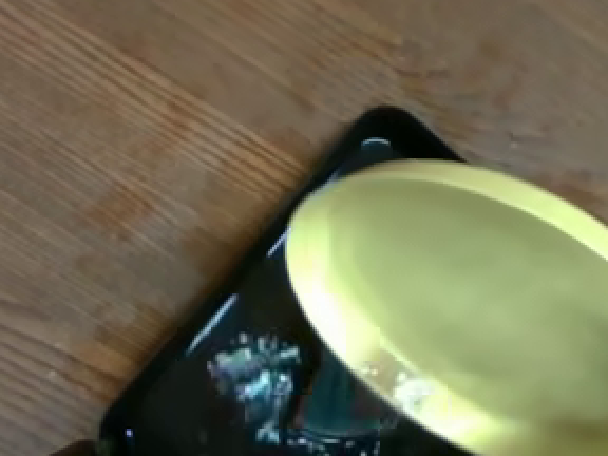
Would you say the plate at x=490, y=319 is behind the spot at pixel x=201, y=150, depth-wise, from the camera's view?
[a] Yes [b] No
b
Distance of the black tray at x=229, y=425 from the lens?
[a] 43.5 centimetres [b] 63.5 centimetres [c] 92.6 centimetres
a
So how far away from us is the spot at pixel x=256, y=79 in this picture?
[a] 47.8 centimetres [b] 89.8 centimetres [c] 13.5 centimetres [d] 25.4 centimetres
a
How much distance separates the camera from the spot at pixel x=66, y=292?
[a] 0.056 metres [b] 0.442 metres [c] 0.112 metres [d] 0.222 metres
b
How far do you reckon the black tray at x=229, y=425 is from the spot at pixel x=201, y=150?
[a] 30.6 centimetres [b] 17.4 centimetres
b
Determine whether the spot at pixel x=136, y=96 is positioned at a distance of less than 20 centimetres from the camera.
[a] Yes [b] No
b
